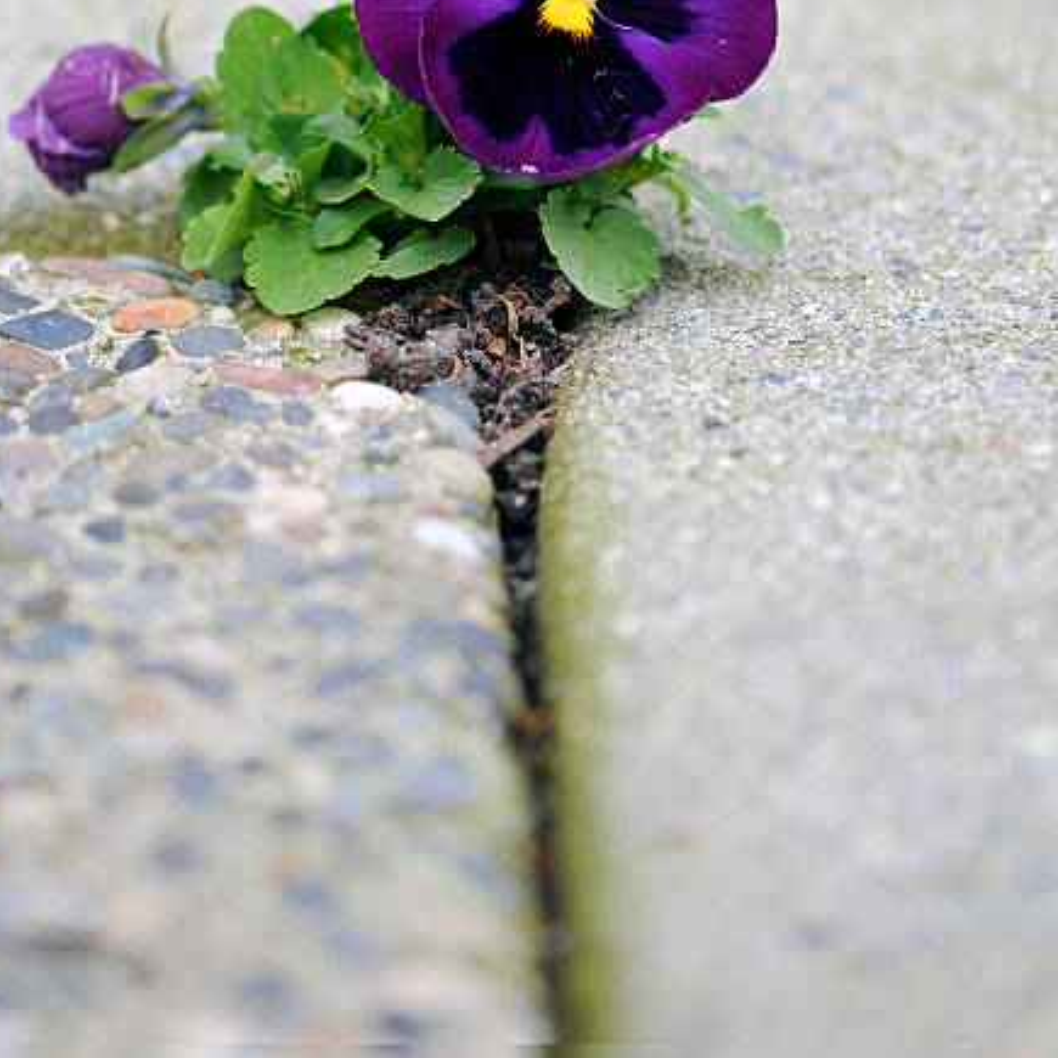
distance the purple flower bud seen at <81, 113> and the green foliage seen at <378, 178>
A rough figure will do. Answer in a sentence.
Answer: Measured point to point, the purple flower bud seen at <81, 113> and the green foliage seen at <378, 178> are 48 mm apart.
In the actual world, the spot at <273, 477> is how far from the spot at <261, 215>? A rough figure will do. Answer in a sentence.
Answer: The Euclidean distance from the spot at <273, 477> to the spot at <261, 215> measures 55 mm.
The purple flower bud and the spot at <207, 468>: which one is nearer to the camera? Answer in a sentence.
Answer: Out of the purple flower bud and the spot at <207, 468>, closest to the camera is the spot at <207, 468>.
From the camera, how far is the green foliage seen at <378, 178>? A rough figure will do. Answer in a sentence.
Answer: The depth of the green foliage seen at <378, 178> is 343 mm.
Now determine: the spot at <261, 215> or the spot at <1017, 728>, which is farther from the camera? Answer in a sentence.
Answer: Out of the spot at <261, 215> and the spot at <1017, 728>, the one further from the camera is the spot at <261, 215>.
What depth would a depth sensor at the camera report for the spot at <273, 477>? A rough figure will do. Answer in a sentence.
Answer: Looking through the camera, the spot at <273, 477> is about 311 mm away.
